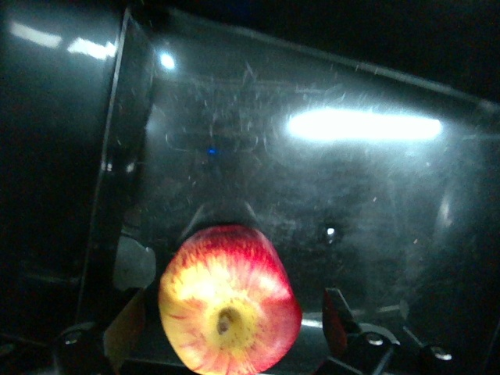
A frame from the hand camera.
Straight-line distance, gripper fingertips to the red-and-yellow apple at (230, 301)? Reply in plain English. The gap from the gripper tips to the red-and-yellow apple at (230, 301) is around 0.04 metres.
